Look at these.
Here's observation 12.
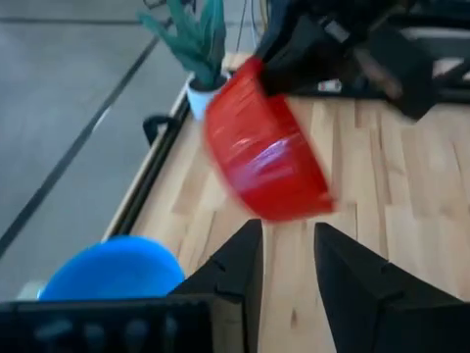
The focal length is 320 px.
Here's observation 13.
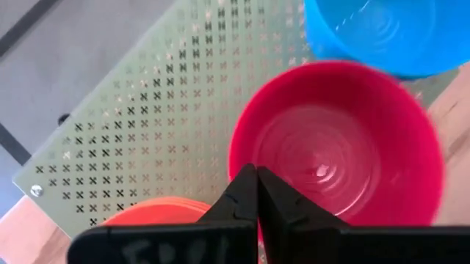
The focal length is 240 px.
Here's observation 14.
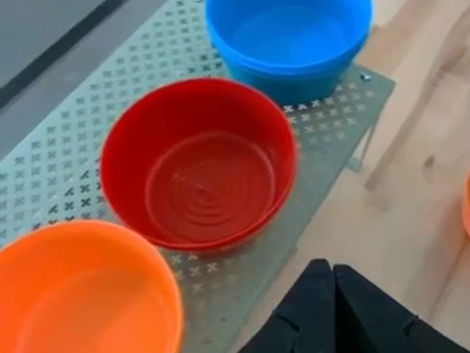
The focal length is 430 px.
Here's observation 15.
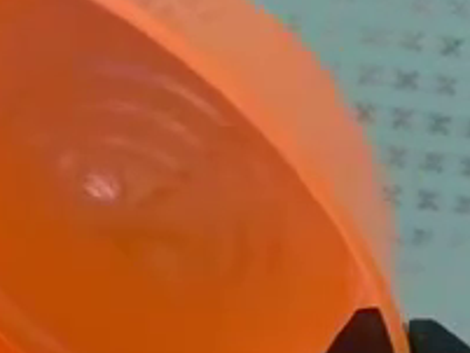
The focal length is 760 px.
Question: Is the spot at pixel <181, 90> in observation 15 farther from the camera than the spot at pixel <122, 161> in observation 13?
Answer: No.

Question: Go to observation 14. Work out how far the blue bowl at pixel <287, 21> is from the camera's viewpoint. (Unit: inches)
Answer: About 13.3 inches.

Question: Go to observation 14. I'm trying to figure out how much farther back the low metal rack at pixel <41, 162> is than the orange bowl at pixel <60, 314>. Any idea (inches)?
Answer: About 3.0 inches.

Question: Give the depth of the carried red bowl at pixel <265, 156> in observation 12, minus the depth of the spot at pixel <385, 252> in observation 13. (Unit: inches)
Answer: 5.1 inches.

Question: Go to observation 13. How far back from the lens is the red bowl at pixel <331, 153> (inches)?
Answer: About 6.8 inches.

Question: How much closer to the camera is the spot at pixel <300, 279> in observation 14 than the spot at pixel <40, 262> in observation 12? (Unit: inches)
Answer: 57.9 inches.

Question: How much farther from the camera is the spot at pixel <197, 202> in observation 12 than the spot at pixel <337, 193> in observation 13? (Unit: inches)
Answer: 15.5 inches.

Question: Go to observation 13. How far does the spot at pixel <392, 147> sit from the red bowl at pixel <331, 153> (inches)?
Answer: About 1.5 inches.

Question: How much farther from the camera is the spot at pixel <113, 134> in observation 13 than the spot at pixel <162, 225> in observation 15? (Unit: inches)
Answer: 2.2 inches.

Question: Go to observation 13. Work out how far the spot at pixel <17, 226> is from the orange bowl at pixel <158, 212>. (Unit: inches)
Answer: About 13.2 inches.

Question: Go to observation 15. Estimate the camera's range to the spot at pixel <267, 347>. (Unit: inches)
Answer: About 5.8 inches.

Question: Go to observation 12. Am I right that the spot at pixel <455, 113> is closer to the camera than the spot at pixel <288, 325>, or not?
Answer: No.

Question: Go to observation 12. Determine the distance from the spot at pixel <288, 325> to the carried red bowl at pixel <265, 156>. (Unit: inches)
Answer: About 12.8 inches.

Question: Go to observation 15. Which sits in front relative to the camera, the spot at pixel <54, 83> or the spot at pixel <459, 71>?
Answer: The spot at pixel <54, 83>.

